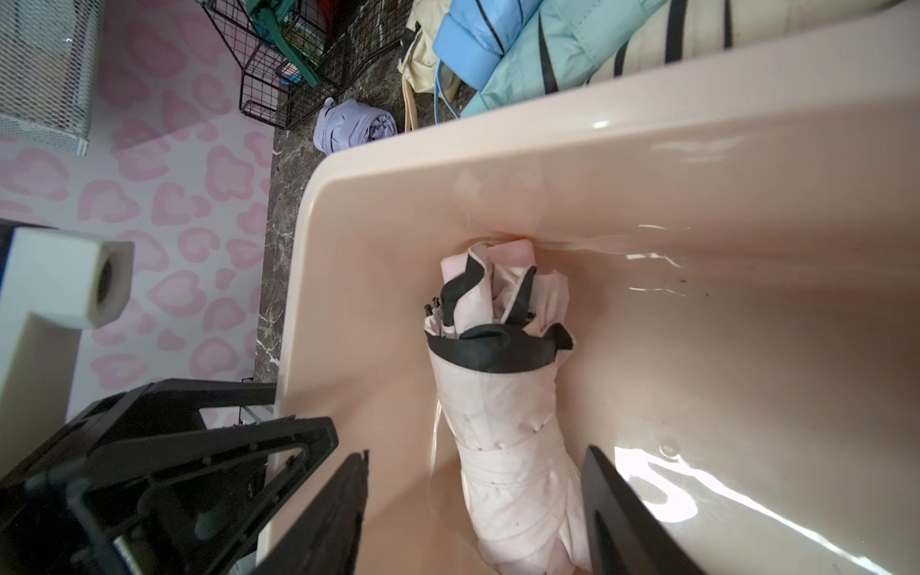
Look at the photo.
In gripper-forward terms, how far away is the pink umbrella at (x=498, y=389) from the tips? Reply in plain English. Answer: Counting only the direction the gripper points, the pink umbrella at (x=498, y=389) is ahead of the jaw tips by 5.3 cm.
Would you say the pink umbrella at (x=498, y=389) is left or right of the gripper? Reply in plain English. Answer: The lateral correction needed for the pink umbrella at (x=498, y=389) is to the right.
